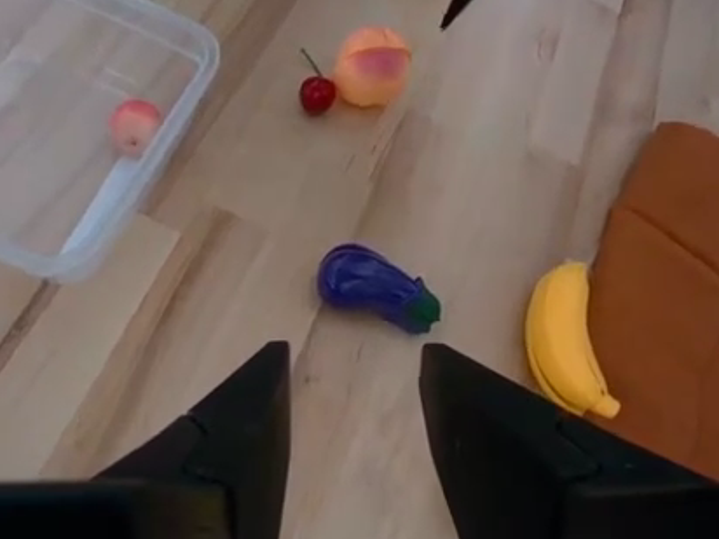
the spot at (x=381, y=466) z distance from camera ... 0.30 meters
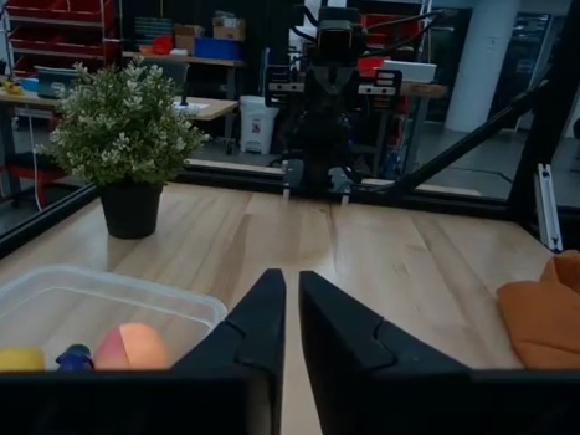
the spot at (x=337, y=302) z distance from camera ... 0.08 meters
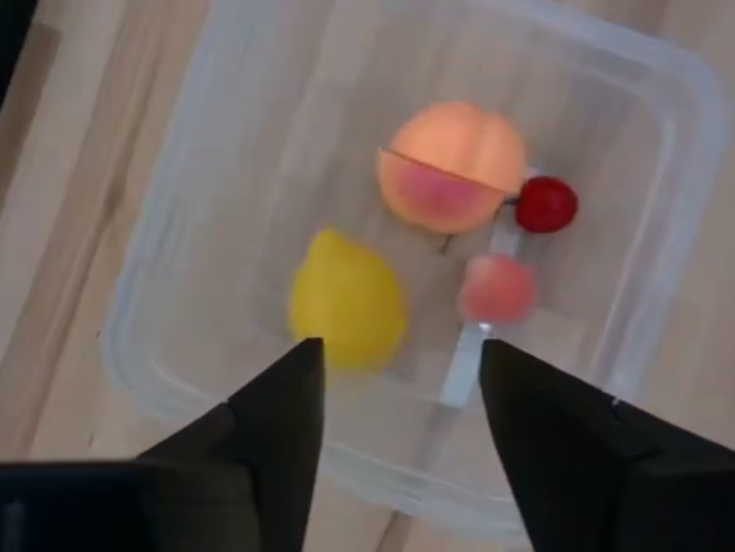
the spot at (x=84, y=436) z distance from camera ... 0.22 meters
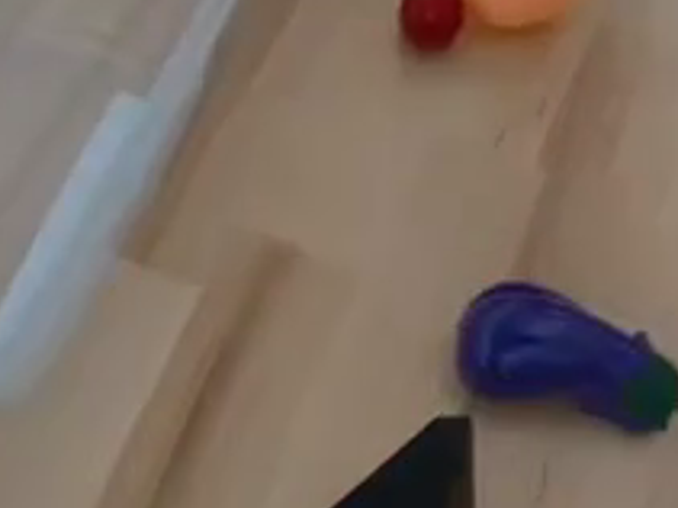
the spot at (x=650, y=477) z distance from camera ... 0.32 meters
